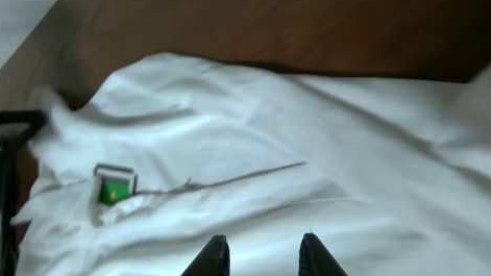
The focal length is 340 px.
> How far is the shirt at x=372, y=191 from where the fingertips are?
about 124mm
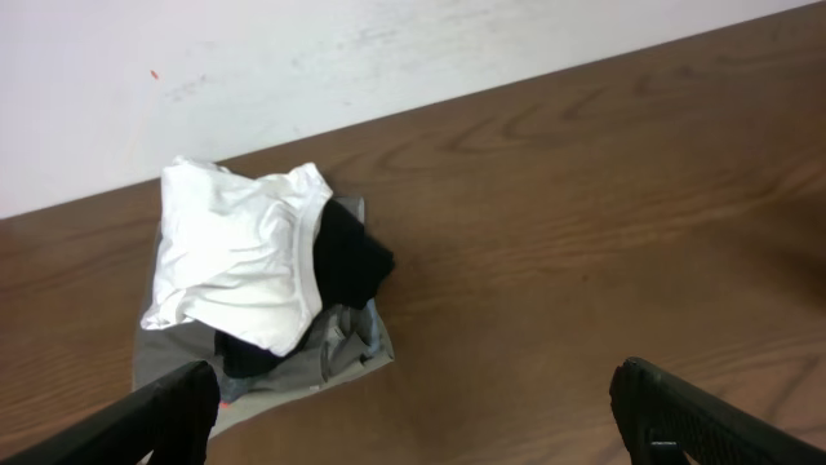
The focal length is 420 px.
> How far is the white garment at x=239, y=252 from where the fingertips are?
about 385mm
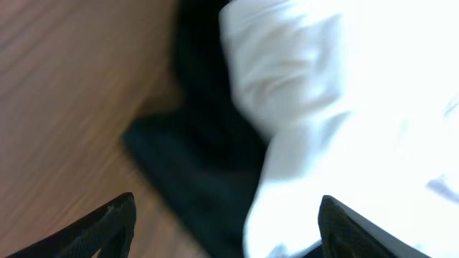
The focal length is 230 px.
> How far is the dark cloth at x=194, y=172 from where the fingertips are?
about 70mm
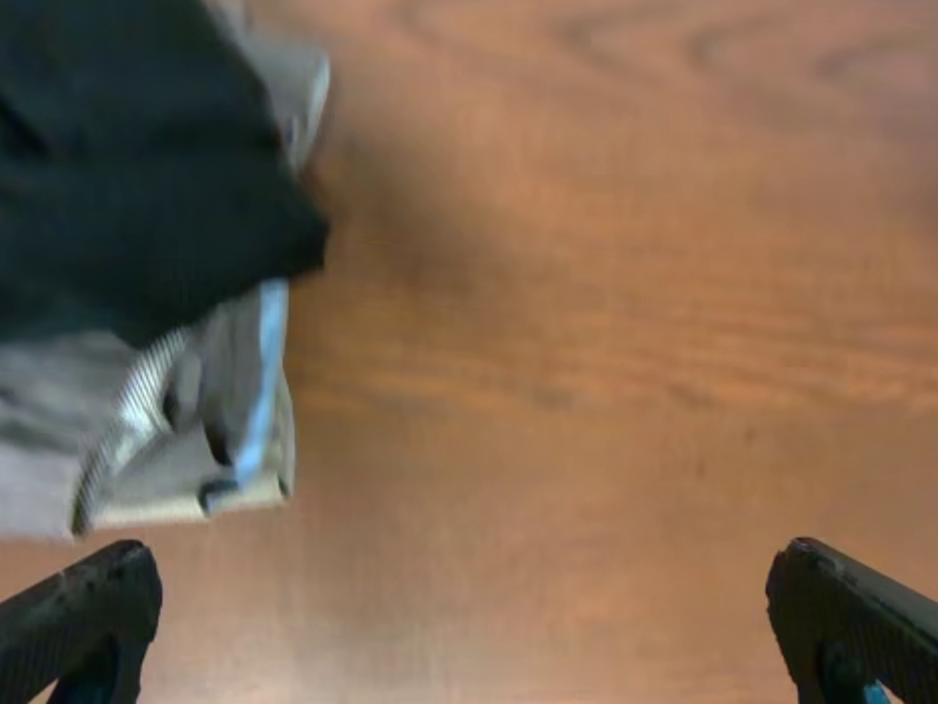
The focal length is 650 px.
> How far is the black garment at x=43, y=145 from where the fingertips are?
about 190mm
